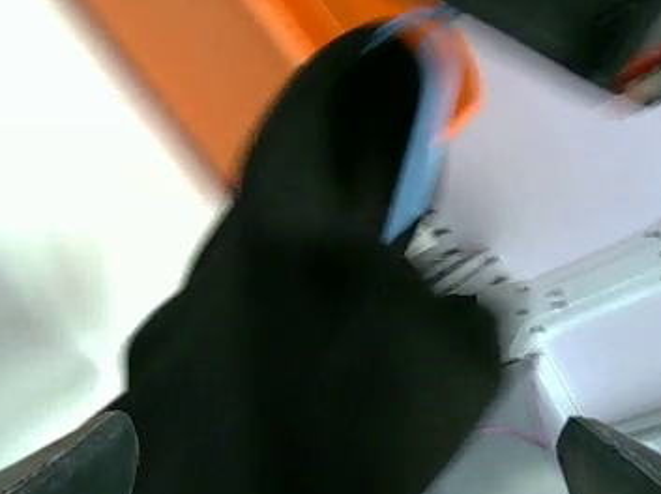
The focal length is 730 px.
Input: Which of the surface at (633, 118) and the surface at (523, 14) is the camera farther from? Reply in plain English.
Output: Depth comparison of the surface at (633, 118) and the surface at (523, 14): the farther is the surface at (633, 118).
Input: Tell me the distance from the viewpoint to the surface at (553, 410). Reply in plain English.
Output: The surface at (553, 410) has a depth from the camera of 90.9 cm.
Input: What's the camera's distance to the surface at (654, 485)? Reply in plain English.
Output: From where the picture was taken, the surface at (654, 485) is about 9.8 cm away.
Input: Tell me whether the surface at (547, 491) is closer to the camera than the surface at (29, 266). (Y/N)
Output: N
